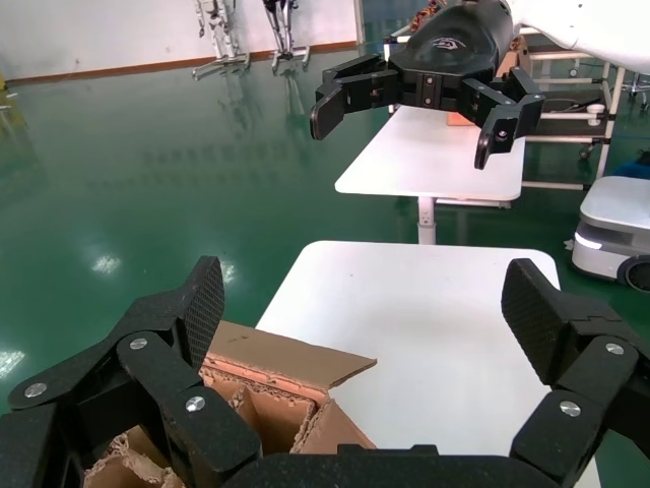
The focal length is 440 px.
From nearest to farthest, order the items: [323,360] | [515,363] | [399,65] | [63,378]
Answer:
[63,378]
[399,65]
[323,360]
[515,363]

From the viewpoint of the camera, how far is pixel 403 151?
5.343 ft

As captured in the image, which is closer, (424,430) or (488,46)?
(488,46)

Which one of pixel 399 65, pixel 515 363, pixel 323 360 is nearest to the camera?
pixel 399 65

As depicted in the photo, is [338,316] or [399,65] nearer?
[399,65]

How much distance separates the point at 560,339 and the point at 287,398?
32.5 centimetres

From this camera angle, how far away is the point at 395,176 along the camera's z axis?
1.46 m

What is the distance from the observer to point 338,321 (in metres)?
0.87

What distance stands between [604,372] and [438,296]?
813 mm

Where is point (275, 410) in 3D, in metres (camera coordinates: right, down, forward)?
(-0.047, 0.158, 0.420)

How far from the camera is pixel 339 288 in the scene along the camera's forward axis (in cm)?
94.5

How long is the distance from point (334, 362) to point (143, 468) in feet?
0.66

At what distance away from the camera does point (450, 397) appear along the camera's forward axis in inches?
26.99

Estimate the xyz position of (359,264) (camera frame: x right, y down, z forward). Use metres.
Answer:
(0.078, 0.048, 1.002)

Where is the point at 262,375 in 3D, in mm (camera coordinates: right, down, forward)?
(-59, 126, 422)

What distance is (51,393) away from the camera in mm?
93

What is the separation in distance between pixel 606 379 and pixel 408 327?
75.3cm

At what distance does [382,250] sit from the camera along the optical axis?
1.04 m

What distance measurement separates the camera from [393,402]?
69.3 centimetres

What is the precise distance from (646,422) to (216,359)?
406 millimetres

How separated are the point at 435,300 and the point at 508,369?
0.20 metres

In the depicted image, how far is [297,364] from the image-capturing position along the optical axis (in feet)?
1.47

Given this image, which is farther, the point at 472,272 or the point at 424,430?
the point at 472,272
